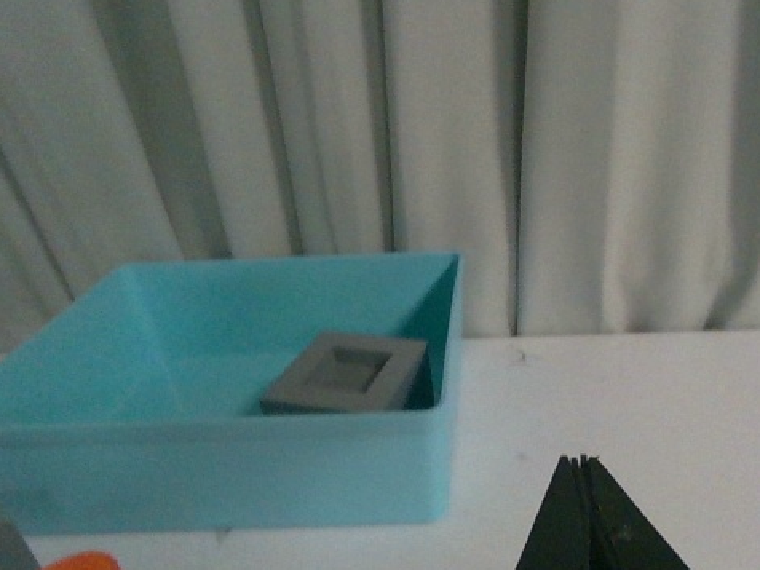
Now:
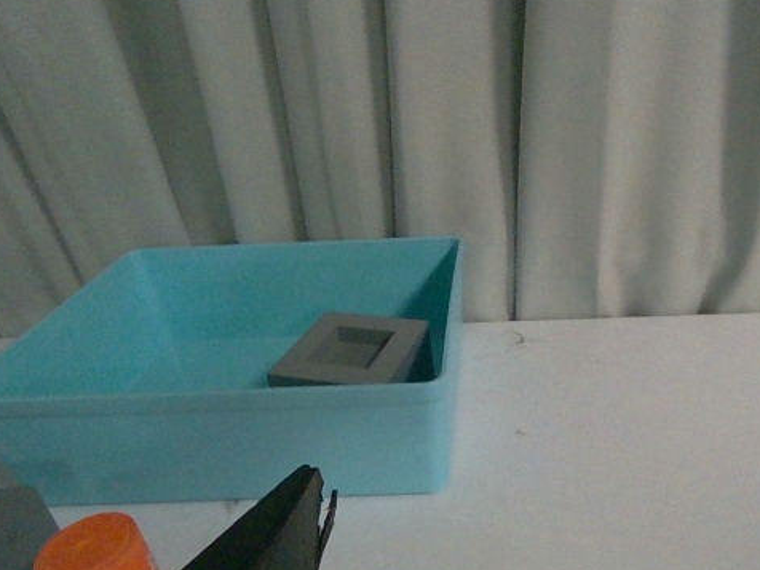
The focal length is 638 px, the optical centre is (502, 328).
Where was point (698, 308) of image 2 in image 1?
[704, 324]
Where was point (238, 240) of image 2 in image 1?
[231, 251]
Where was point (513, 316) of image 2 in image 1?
[515, 332]
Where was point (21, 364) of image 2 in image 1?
[3, 387]
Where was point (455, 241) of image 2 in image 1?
[456, 257]
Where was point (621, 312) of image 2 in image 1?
[626, 328]
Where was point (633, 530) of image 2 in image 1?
hidden
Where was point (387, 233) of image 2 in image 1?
[385, 246]
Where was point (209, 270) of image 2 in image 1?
[202, 285]
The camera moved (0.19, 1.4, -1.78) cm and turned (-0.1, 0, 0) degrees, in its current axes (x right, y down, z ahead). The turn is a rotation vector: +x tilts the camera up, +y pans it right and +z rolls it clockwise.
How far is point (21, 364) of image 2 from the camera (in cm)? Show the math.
In image 1: (3, 387)
Lens distortion: small
With the camera's turn undone = (3, 387) rotated by (0.1, 0, 0) degrees = (3, 386)
Disparity in y = 386 - 364 = 22 px
Pixels from centre = 386 - 328 = 58 px
Depth = (focal length × move down - pixels from centre × move ahead) / disparity = (638 × 1.4 - 58 × (-1.78)) / 22 = (893.2 - (-103.24)) / 22 = 996.44 / 22 = 45.3 cm
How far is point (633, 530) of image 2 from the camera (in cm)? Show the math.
In image 1: hidden, so can't triangulate
Estimated depth ≈ 42.2 cm
